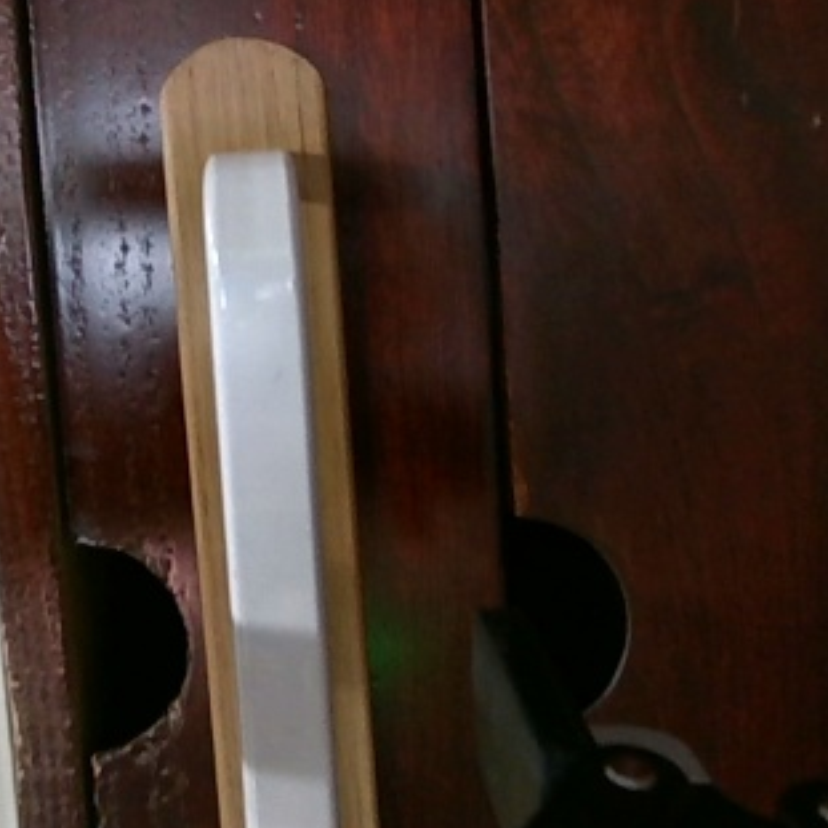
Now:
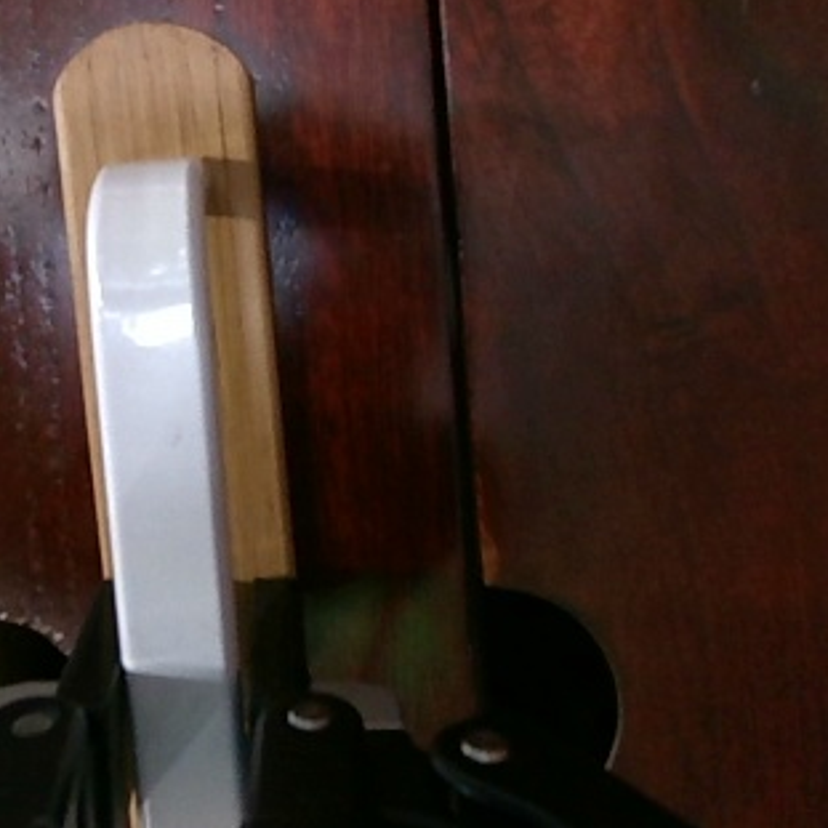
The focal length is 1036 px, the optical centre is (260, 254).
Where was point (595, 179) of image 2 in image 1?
[610, 174]
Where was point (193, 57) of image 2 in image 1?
[277, 67]
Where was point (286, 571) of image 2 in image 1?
[348, 504]
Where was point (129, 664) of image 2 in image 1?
[230, 563]
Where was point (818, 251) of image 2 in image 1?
[796, 236]
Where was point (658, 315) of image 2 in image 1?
[663, 288]
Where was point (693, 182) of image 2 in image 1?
[692, 177]
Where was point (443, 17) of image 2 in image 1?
[485, 37]
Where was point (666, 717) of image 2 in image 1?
[667, 630]
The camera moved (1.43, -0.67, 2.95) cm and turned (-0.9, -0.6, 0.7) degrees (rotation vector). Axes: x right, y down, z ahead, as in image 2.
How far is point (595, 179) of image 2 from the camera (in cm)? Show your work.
In image 1: (610, 174)
Lens distortion: small
Corrected for the turn = (610, 174) rotated by (0.9, 0.6, -0.7) degrees = (622, 153)
Shift in x = 622 - 595 = 27 px
Pixels from centre = 622 - 260 = 362 px
Depth = (focal length * move right - pixels from centre * move ahead) / shift = (1036 * 1.43 - 362 * 2.95) / 27 = (1481.48 - 1067.9) / 27 = 413.58 / 27 = 15.3 cm
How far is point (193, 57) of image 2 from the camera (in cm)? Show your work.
In image 1: (277, 67)
Lens distortion: small
Corrected for the turn = (277, 67) rotated by (0.9, 0.6, -0.7) degrees = (286, 50)
Shift in x = 286 - 193 = 93 px
Pixels from centre = 286 - 260 = 26 px
Depth = (focal length * move right - pixels from centre * move ahead) / shift = (1036 * 1.43 - 26 * 2.95) / 93 = (1481.48 - 76.7) / 93 = 1404.78 / 93 = 15.1 cm
